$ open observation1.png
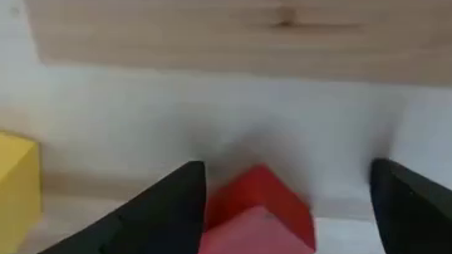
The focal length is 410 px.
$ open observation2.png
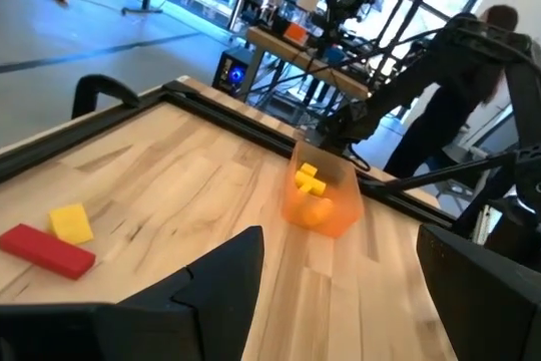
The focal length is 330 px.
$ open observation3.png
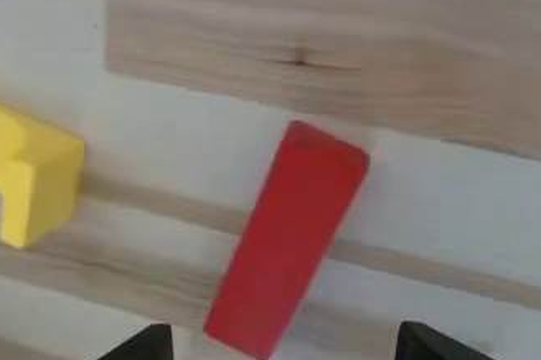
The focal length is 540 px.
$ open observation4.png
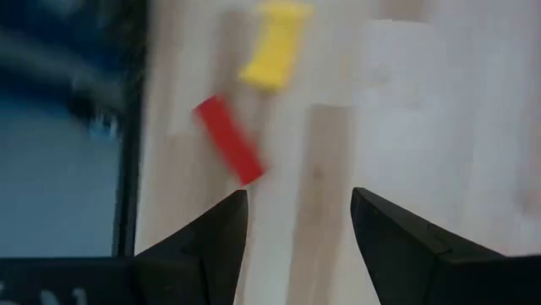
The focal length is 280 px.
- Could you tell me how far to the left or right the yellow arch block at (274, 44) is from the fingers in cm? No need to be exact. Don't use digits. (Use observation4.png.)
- Left by one centimetre.
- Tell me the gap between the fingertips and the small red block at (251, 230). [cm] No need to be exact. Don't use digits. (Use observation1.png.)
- Two centimetres.
